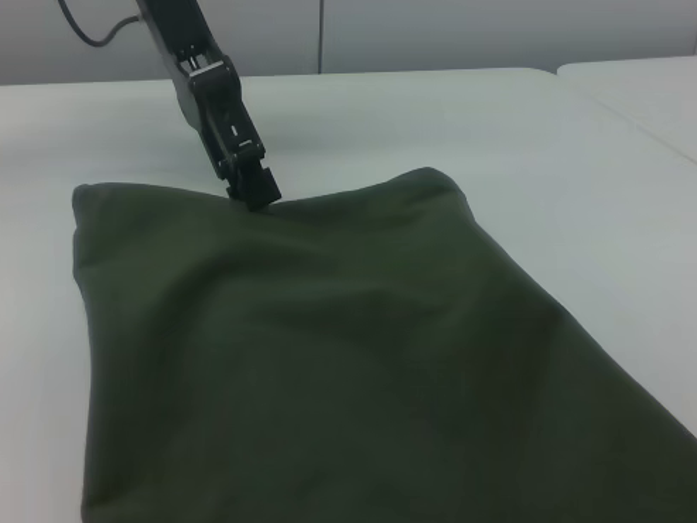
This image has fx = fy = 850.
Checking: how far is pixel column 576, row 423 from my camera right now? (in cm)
35.1 centimetres.
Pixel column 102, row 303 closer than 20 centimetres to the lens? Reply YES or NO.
NO
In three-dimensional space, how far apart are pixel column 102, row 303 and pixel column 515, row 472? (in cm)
Close to 21.6 centimetres.
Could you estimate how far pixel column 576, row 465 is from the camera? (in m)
It's roughly 0.330 metres from the lens.
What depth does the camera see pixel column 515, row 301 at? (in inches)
The depth is 16.8 inches.
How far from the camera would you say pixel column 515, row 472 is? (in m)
Somewhere near 0.326 metres.
